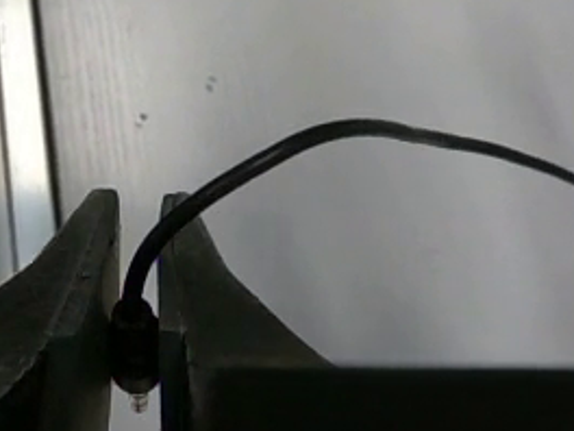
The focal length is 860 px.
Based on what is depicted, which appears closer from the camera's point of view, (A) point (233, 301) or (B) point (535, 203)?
(A) point (233, 301)

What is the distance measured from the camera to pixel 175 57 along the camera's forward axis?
434mm

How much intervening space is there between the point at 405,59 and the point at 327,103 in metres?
0.054

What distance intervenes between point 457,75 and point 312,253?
13.4 cm

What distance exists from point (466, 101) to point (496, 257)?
0.085 meters

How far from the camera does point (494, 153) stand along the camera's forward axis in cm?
47.6

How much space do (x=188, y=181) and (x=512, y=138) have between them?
18.2 centimetres

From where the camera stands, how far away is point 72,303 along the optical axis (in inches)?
3.64

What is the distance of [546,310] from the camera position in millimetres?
467

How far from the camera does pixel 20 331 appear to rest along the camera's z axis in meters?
0.084

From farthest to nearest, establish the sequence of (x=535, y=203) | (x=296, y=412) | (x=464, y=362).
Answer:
(x=535, y=203), (x=464, y=362), (x=296, y=412)

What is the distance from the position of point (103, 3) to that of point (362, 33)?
0.465ft

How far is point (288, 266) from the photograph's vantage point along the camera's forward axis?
0.430 meters

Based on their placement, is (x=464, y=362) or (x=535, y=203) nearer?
(x=464, y=362)

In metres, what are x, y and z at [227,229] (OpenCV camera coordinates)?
(-0.030, 0.007, 0.425)

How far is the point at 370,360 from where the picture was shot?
434 millimetres

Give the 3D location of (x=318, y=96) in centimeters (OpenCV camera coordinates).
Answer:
(1.6, -6.3, 45.3)

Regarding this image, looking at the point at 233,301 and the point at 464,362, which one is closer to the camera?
the point at 233,301

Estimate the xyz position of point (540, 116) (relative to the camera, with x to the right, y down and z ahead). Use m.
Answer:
(0.139, -0.056, 0.490)

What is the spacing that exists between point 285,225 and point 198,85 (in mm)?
83

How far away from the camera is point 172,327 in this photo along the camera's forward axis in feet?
0.290

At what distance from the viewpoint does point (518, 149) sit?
0.482 meters

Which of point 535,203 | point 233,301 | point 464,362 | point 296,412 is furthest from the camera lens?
point 535,203
